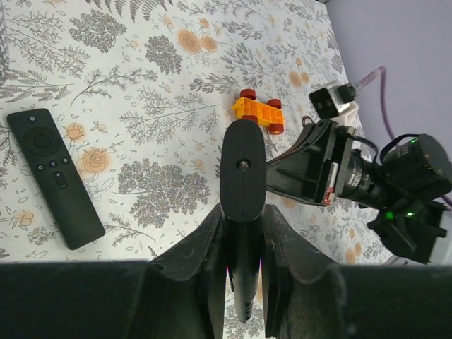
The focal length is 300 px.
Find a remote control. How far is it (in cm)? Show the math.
Position in the image: (32, 123)
Edges: (25, 111), (88, 242)
Size in pixels = sqrt((88 - 25)^2 + (242 - 111)^2) = 145 px
Actual size ≈ 14.9 cm
Distance from the camera = focal length * actual size / size in pixels = 300 * 14.9 / 145 = 30.8 cm
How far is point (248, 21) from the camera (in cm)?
60.2
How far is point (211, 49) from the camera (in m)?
0.516
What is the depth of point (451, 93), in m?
0.695
